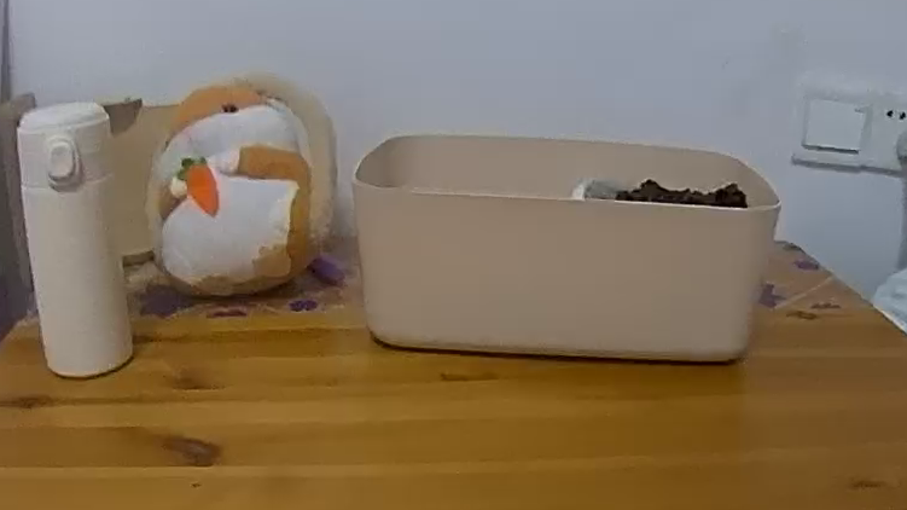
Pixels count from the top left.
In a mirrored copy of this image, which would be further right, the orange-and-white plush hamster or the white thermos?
the white thermos

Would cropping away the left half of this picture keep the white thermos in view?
no

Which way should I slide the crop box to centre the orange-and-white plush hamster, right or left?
left

